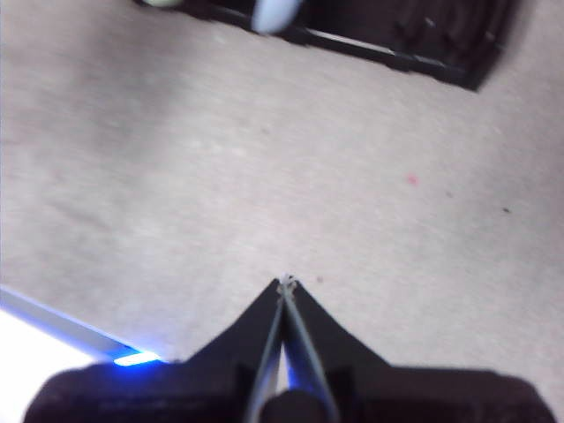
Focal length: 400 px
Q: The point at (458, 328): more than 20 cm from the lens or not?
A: yes
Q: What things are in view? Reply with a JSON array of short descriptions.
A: ["dark gripper", "pale speckled surface", "black rack or tray", "pale blue object", "pale green object", "small red spot", "bright white area with a blue edge"]
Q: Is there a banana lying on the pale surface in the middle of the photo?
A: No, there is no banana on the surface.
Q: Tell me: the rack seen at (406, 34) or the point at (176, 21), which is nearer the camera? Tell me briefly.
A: The rack seen at (406, 34), it seems.
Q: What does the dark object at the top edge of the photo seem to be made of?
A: It seems to be made of black plastic or dark-coated metal.
